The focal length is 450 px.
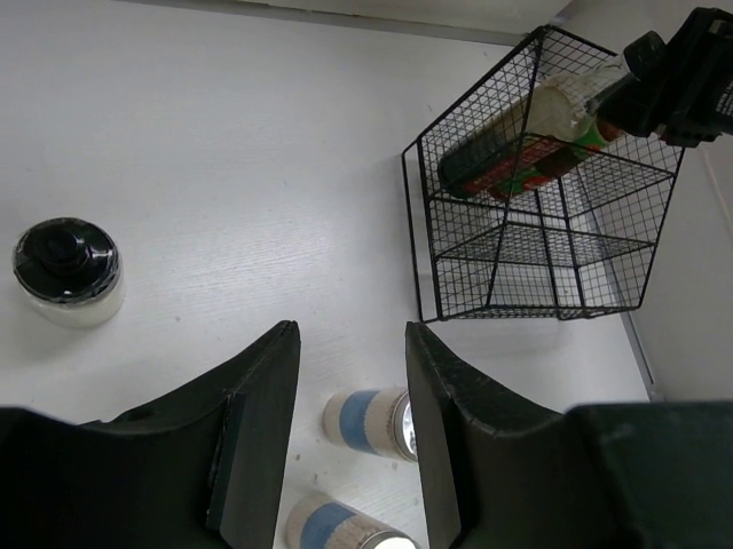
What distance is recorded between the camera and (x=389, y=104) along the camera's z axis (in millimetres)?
590

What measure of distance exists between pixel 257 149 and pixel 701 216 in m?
0.669

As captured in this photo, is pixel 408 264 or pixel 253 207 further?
pixel 408 264

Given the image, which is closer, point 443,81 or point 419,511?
point 419,511

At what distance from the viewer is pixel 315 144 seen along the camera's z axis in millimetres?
521

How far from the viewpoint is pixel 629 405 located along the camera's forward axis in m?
0.034

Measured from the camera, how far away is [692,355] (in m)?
0.718

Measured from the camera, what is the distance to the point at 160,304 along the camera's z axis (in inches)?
15.89

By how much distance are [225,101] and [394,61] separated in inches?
10.07

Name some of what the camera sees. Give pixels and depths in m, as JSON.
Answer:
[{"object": "black-capped pale jar", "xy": [67, 269], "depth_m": 0.274}]

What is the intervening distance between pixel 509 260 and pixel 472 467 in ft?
1.959

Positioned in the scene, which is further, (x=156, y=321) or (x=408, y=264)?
(x=408, y=264)

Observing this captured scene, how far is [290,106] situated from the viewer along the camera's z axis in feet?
1.696

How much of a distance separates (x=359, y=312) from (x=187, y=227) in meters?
0.197

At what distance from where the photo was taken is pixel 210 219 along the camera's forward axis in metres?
0.443

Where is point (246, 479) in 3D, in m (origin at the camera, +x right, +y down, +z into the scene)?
(-0.023, 0.038, 0.085)

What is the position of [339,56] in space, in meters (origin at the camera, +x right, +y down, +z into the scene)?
(-0.038, -0.287, 0.569)

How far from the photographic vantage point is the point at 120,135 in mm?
421
